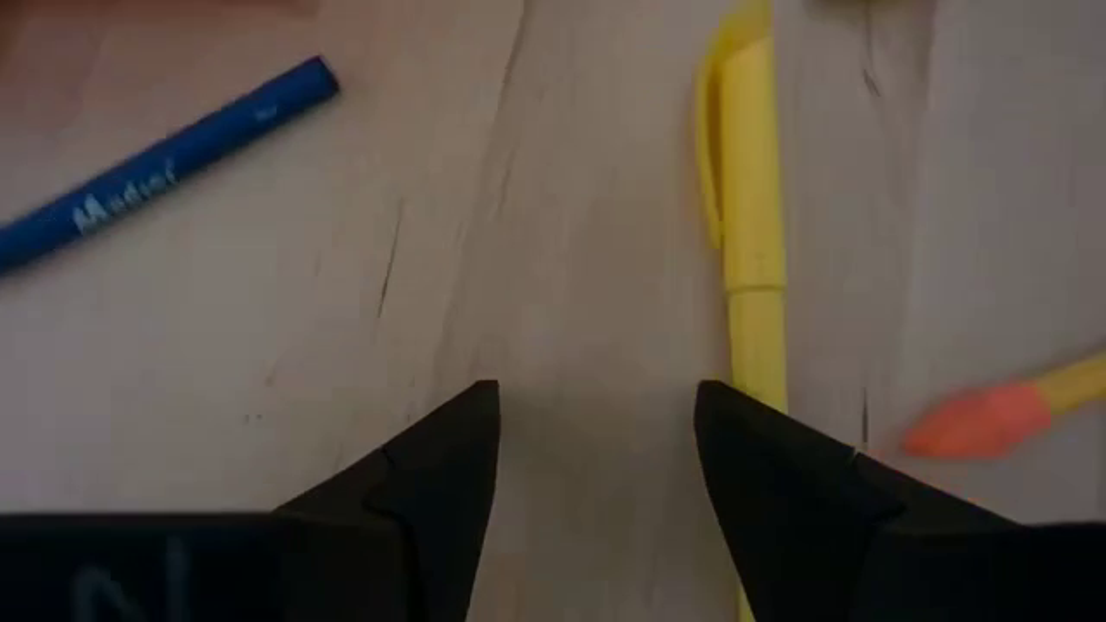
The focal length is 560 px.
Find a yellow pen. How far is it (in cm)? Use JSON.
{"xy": [735, 85], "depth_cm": 11.5}
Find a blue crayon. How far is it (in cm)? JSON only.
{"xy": [116, 192], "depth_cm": 11.5}
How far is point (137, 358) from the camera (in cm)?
11.4
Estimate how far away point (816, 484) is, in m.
0.067
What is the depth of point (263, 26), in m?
0.126
